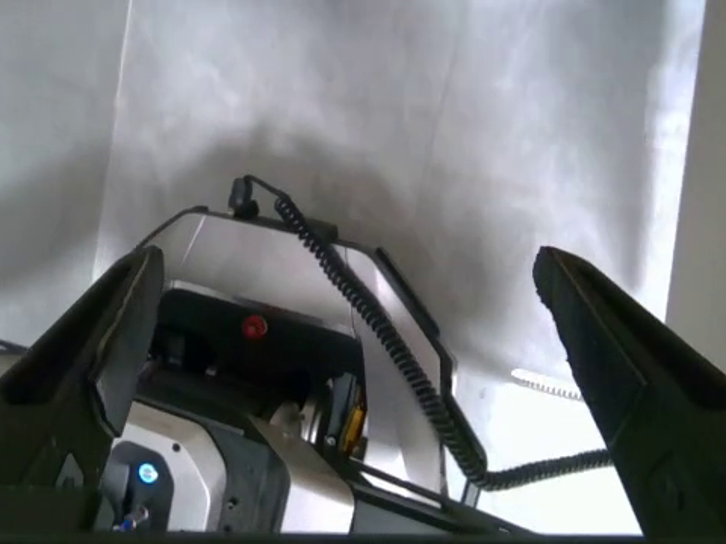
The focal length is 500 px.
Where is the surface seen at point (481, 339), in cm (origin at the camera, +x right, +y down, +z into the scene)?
(17.9, 10.3, 77.2)

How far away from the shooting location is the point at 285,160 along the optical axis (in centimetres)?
80.1

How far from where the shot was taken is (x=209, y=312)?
580mm

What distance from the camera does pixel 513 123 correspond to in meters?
0.731

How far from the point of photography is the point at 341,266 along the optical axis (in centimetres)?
53.7

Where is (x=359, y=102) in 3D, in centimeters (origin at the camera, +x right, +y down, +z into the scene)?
(-0.7, -26.6, 76.9)

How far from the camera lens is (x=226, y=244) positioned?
574 mm

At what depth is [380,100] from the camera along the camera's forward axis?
0.764m

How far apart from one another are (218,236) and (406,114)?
36.0 cm

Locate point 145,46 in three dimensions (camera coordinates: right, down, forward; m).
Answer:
(-0.378, -0.394, 0.819)

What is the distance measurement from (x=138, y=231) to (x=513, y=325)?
2.166 feet

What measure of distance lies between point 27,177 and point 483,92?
702 millimetres

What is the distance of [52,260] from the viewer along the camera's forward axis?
2.649ft

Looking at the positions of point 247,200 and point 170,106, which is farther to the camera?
point 170,106

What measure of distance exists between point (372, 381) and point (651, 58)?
56.7cm

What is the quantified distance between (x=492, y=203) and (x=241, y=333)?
0.414 metres

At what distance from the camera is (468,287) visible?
0.768 metres

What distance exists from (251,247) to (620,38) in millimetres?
569

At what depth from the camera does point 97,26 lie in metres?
0.753
